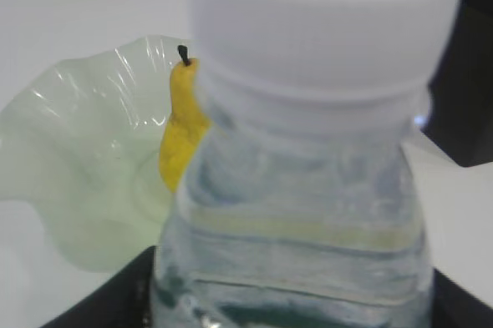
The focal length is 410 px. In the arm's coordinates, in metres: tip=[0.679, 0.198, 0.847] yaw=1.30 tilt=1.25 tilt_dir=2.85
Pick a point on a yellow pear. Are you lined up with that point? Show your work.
Yellow pear: pixel (186, 127)
Spot straight below the gripper: below the picture
Gap right in the picture: about -0.047 m
Gap up in the picture: about 0.112 m
Picture right, in the arm's axes = (cos(yaw), sin(yaw)) = (cos(1.30), sin(1.30)) = (0.267, 0.964)
Picture up, in the arm's axes = (-sin(yaw), cos(yaw)) = (-0.964, 0.267)
Move = gap right * picture right + gap up * picture up = -0.047 * (0.267, 0.964) + 0.112 * (-0.964, 0.267) = (-0.121, -0.015) m
Target = tip + move = (0.679, 0.198) + (-0.121, -0.015) = (0.558, 0.183) m
Length of the move = sqrt((-0.121)^2 + (-0.015)^2) = 0.122 m
Lined up (within 0.02 m)? 0.122 >= 0.02, so no
